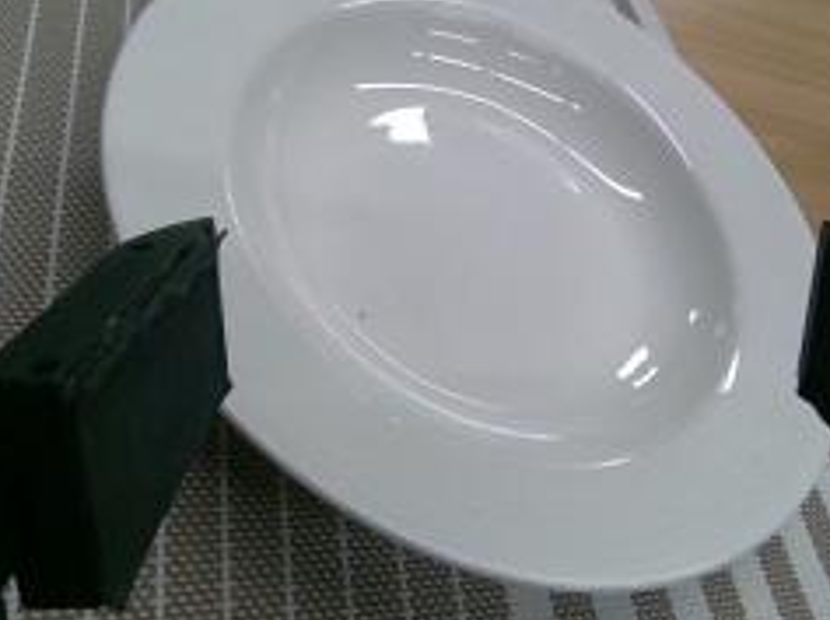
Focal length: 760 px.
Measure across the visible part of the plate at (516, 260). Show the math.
Real span ≈ 19.5 cm
Edges: (135, 31), (811, 482)
Span in pixels = √((811 − 135)² + (482 − 31)²) = 813 px
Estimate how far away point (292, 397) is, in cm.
14.6
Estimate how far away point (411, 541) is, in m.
0.136
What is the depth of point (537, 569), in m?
0.142
